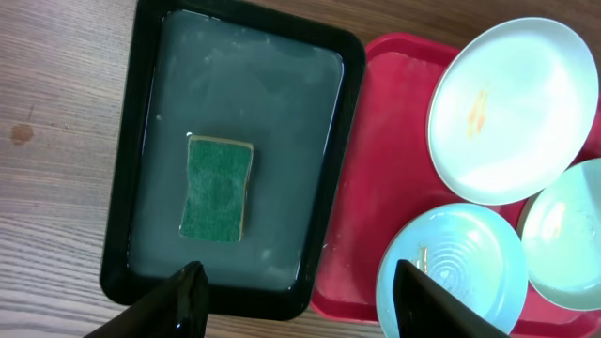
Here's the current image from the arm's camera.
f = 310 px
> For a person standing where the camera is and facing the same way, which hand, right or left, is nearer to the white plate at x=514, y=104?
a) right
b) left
a)
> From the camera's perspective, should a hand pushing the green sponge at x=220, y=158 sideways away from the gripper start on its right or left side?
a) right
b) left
a)
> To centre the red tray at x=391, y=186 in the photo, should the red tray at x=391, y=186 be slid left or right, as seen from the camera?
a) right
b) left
b)
